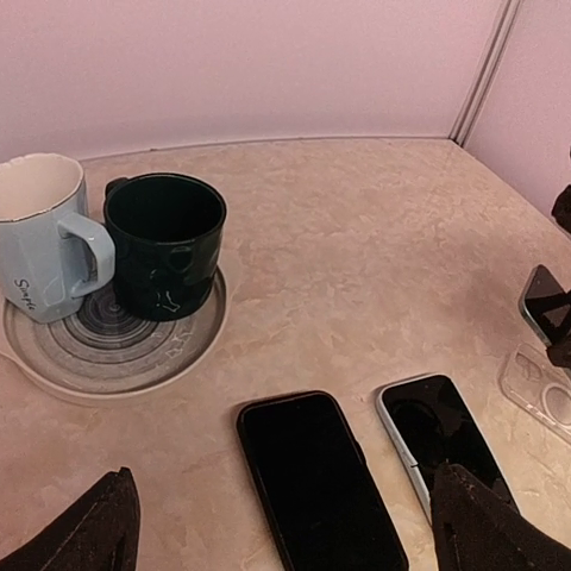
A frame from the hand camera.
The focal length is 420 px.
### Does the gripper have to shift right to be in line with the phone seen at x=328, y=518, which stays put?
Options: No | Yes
Yes

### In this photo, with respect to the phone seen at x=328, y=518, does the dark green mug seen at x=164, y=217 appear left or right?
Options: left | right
left

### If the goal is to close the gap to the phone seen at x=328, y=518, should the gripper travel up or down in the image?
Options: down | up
down

